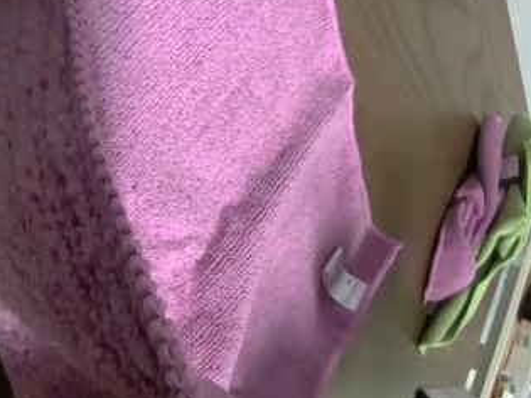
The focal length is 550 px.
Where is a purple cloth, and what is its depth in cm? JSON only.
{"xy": [479, 194], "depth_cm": 52.4}
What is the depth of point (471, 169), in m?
0.581
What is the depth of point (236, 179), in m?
0.238
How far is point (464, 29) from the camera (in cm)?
44.0
